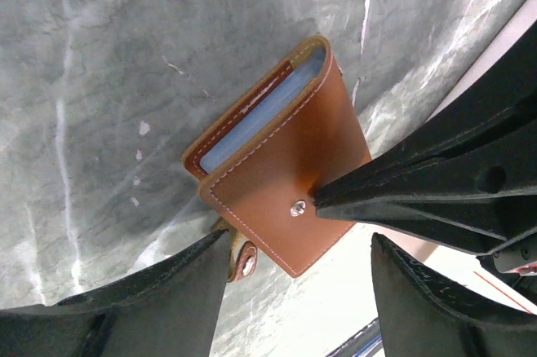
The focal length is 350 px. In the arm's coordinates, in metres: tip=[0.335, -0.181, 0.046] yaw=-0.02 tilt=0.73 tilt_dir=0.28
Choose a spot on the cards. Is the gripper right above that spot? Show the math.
Cards: pixel (264, 108)
Going straight down, the gripper lands at: (278, 220)
Error right in the image ≈ 0.004 m
Error up in the image ≈ 0.048 m
Image right, in the arm's axes = (cos(yaw), sin(yaw)) = (cos(-0.02), sin(-0.02)) = (1.000, -0.020)
Image up, in the arm's axes = (-sin(yaw), cos(yaw)) = (0.020, 1.000)
Move = error right × image right + error up × image up = 0.004 × (1.000, -0.020) + 0.048 × (0.020, 1.000) = (0.005, 0.048) m
Target = tip + move = (0.335, -0.181) + (0.005, 0.048) = (0.340, -0.133) m
Distance to move = √(0.005² + 0.048²) = 0.048 m
Lined up (within 0.02 m)? 0.048 ≥ 0.02, so no
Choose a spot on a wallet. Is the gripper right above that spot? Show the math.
Wallet: pixel (288, 183)
Going straight down, the gripper lands at: (278, 220)
Error right in the image ≈ 0.006 m
Error up in the image ≈ 0.017 m
Image right, in the arm's axes = (cos(yaw), sin(yaw)) = (cos(-0.02), sin(-0.02)) = (1.000, -0.020)
Image up, in the arm's axes = (-sin(yaw), cos(yaw)) = (0.020, 1.000)
Move = error right × image right + error up × image up = 0.006 × (1.000, -0.020) + 0.017 × (0.020, 1.000) = (0.006, 0.017) m
Target = tip + move = (0.335, -0.181) + (0.006, 0.017) = (0.341, -0.164) m
Distance to move = √(0.006² + 0.017²) = 0.018 m
Lined up (within 0.02 m)? 0.018 < 0.02, so yes
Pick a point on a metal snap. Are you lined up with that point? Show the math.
Metal snap: pixel (296, 209)
Going straight down, the gripper lands at: (278, 220)
Error right in the image ≈ 0.010 m
Error up in the image ≈ 0.000 m
Image right, in the arm's axes = (cos(yaw), sin(yaw)) = (cos(-0.02), sin(-0.02)) = (1.000, -0.020)
Image up, in the arm's axes = (-sin(yaw), cos(yaw)) = (0.020, 1.000)
Move = error right × image right + error up × image up = 0.010 × (1.000, -0.020) + 0.000 × (0.020, 1.000) = (0.010, 0.000) m
Target = tip + move = (0.335, -0.181) + (0.010, 0.000) = (0.345, -0.181) m
Distance to move = √(0.010² + 0.000²) = 0.010 m
Lined up (within 0.02 m)? 0.010 < 0.02, so yes
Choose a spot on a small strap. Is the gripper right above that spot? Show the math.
Small strap: pixel (241, 260)
Going straight down, the gripper lands at: (278, 220)
Error right in the image ≈ -0.019 m
Error up in the image ≈ -0.017 m
Image right, in the arm's axes = (cos(yaw), sin(yaw)) = (cos(-0.02), sin(-0.02)) = (1.000, -0.020)
Image up, in the arm's axes = (-sin(yaw), cos(yaw)) = (0.020, 1.000)
Move = error right × image right + error up × image up = -0.019 × (1.000, -0.020) + (-0.017) × (0.020, 1.000) = (-0.019, -0.017) m
Target = tip + move = (0.335, -0.181) + (-0.019, -0.017) = (0.316, -0.198) m
Distance to move = √((-0.019)² + (-0.017)²) = 0.025 m
Lined up (within 0.02 m)? 0.025 ≥ 0.02, so no
